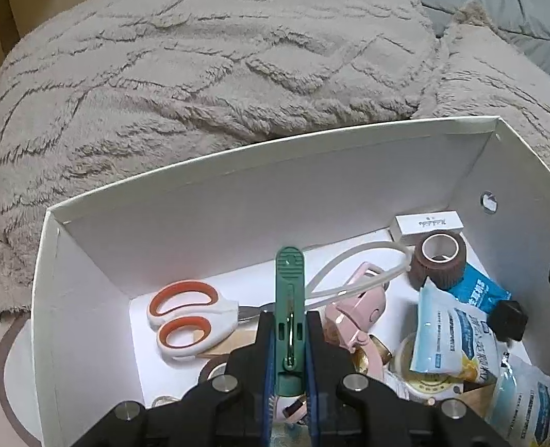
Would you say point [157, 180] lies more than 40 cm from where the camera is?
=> No
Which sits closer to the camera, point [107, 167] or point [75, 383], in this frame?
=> It's point [75, 383].
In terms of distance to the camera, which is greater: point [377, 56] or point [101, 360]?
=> That's point [377, 56].
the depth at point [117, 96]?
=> Looks like 22.9 cm.
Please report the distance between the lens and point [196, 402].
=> Close to 6.7 cm.
